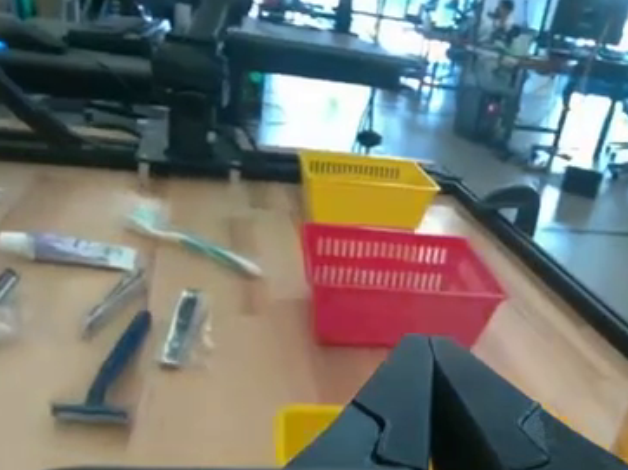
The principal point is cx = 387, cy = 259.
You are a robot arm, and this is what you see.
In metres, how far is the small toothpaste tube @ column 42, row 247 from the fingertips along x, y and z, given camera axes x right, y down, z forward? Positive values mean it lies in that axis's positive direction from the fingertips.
(-0.283, -0.028, 0.339)
